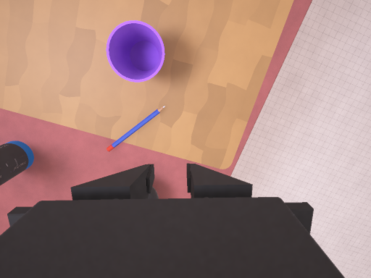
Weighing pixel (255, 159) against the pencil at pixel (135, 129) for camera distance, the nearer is the pencil at pixel (135, 129).
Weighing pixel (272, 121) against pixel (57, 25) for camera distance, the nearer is pixel (57, 25).
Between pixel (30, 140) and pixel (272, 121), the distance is 102.3 centimeters.
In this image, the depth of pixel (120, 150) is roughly 39.7 centimeters.
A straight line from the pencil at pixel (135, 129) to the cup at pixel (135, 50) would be 11.9 centimeters long.
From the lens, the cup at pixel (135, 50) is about 35.1 centimeters away.
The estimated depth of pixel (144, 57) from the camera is 35.4 centimeters.
